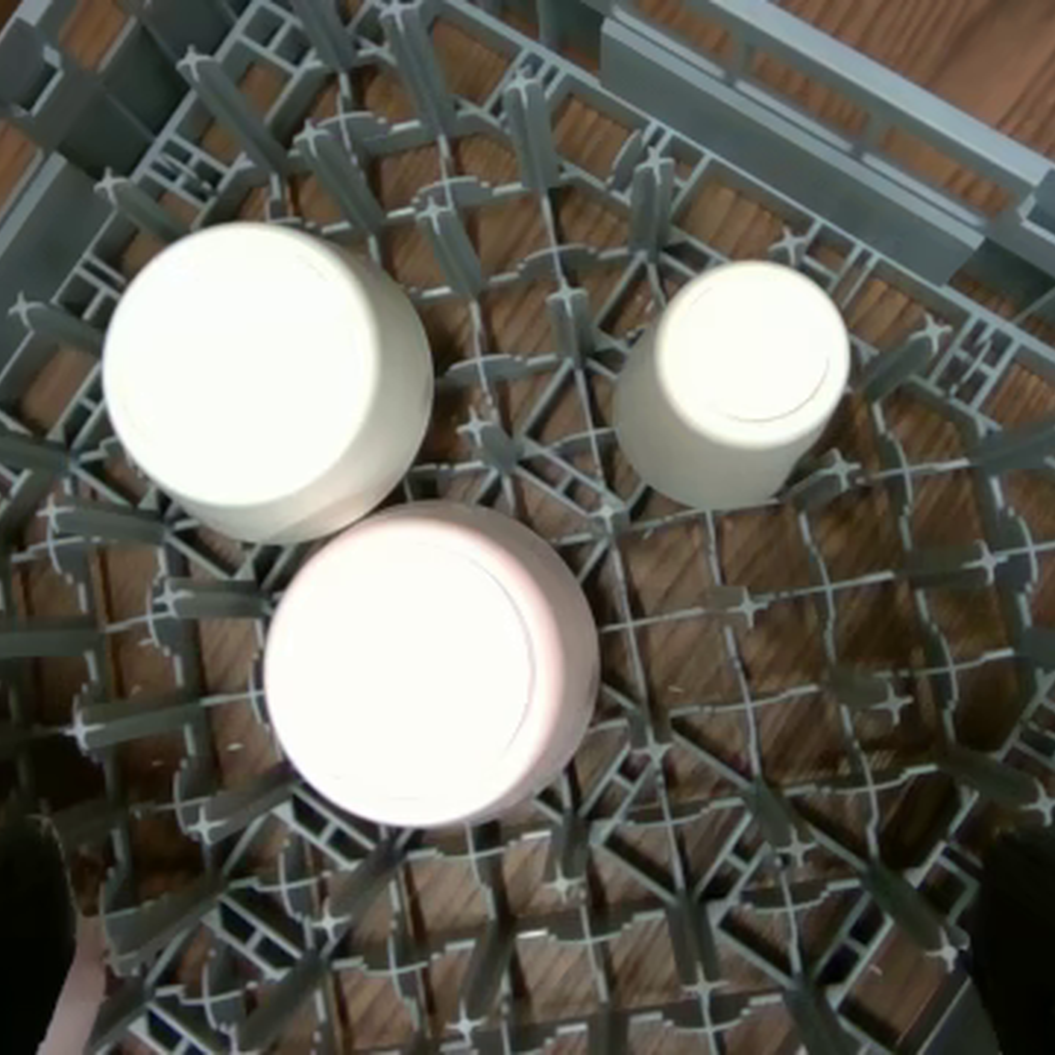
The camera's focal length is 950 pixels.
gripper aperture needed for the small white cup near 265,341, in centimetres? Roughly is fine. 11 centimetres.
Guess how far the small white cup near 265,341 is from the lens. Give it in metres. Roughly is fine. 0.32 metres.
